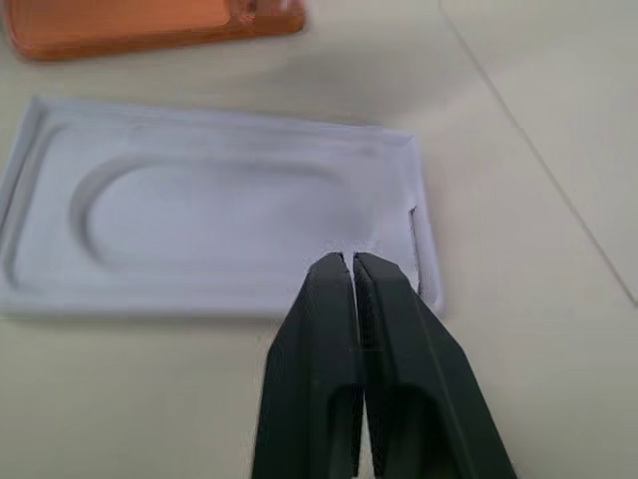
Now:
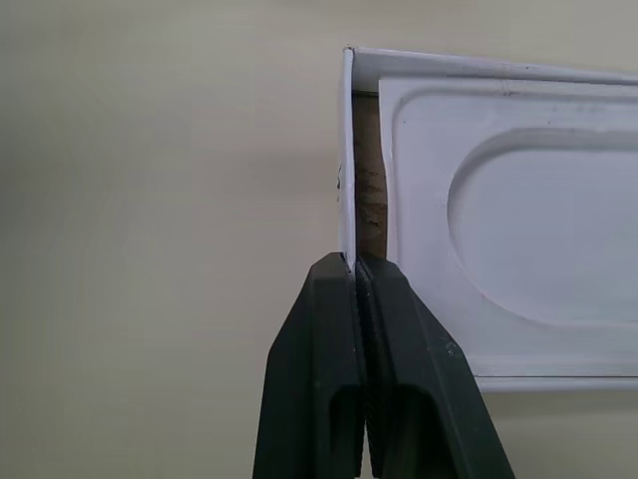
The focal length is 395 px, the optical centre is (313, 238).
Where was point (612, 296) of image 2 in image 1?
hidden
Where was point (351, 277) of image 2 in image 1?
on the gripper
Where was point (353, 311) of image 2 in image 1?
on the gripper
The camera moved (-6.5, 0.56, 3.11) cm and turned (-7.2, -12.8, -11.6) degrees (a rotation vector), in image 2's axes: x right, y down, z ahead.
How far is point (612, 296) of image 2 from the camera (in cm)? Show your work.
In image 1: hidden, so can't triangulate
Estimated depth ~ 10.4 cm
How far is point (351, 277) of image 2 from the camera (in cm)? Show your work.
In image 1: it moves with the camera, so can't triangulate
Estimated depth ~ 8.0 cm
